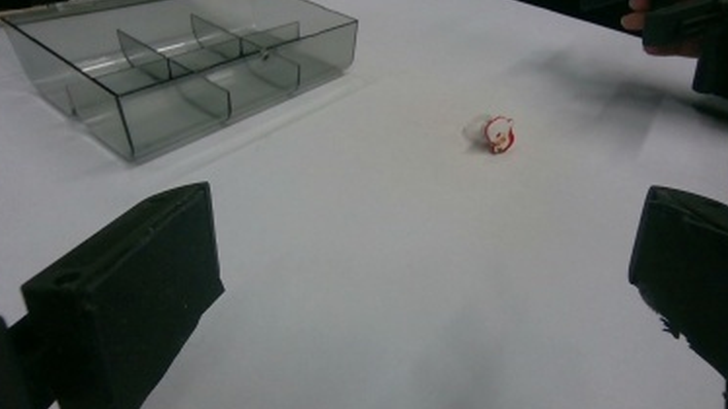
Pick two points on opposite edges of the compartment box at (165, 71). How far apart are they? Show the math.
True size ≈ 20.6 cm
Edges: (40, 90), (354, 44)
Size in pixels = √((354 − 40)² + (90 − 44)²) = 317 px
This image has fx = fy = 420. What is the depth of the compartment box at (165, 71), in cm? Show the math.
Distance = focal length × true size ÷ size in pixels = 420 × 20.6 ÷ 317 = 27.3 cm
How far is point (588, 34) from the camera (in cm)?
51.9
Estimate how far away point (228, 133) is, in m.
0.264
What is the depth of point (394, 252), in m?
0.209
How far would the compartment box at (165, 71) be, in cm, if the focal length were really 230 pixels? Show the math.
Distance = focal length × true size ÷ size in pixels = 230 × 20.6 ÷ 317 = 14.9 cm
